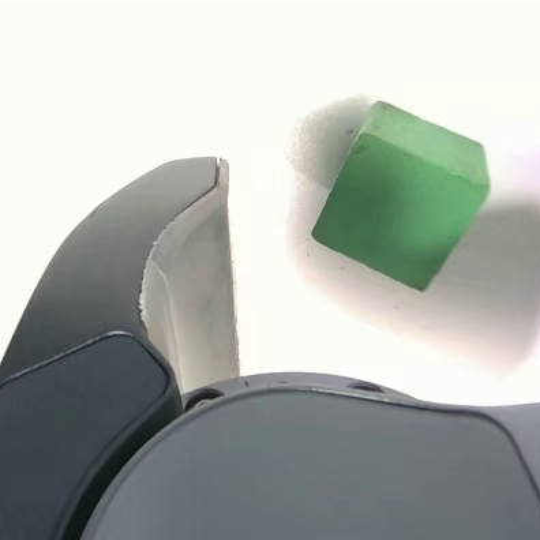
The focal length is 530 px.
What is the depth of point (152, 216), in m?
0.097
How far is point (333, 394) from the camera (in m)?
0.060
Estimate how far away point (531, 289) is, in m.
0.193
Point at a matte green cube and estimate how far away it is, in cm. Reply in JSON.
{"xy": [412, 186], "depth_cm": 15.2}
